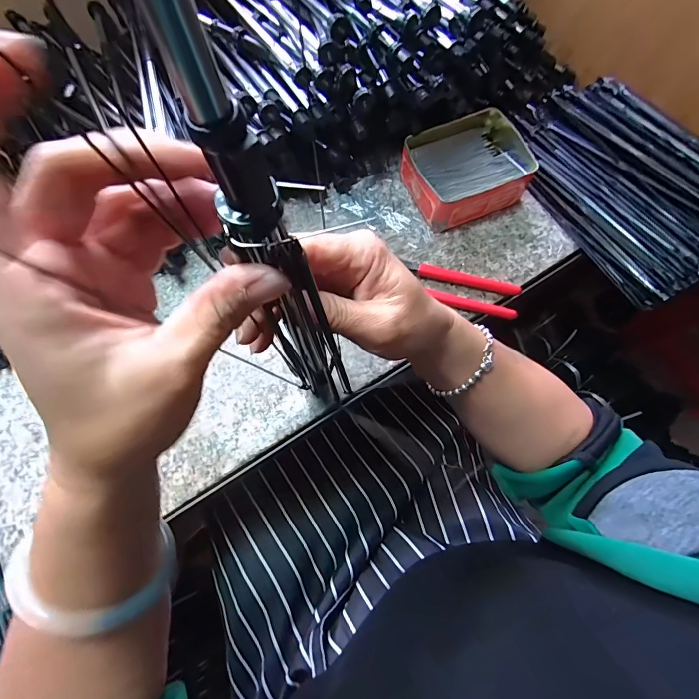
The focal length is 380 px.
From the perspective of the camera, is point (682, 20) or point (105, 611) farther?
point (682, 20)

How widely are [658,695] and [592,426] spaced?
0.15 meters

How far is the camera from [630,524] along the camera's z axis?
0.797 ft

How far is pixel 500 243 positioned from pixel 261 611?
48.3 centimetres

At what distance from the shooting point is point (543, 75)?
1.738 feet

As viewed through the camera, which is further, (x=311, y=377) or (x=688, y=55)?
(x=688, y=55)

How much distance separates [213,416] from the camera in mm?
364

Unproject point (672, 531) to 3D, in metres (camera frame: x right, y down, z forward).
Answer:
(0.190, 0.107, 0.225)

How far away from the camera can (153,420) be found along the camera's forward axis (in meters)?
0.13

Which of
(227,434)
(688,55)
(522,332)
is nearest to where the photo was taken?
(227,434)

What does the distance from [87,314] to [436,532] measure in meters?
0.46

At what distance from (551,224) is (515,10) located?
0.736ft

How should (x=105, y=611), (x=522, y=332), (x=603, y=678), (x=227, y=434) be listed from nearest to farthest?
(x=105, y=611), (x=603, y=678), (x=227, y=434), (x=522, y=332)

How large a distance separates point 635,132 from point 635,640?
483 millimetres

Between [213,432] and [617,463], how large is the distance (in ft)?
1.08

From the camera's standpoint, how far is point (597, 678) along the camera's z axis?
0.637ft

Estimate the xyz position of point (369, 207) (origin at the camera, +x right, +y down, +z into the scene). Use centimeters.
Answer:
(2.3, -16.3, 43.9)

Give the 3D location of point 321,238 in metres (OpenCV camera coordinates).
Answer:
(-0.013, -0.053, 0.183)

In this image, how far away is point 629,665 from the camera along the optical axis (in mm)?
191

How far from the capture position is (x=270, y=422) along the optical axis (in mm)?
362

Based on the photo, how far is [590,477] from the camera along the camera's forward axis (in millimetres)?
275

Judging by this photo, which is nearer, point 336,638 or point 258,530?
point 336,638

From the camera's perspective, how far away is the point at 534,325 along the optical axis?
1008mm
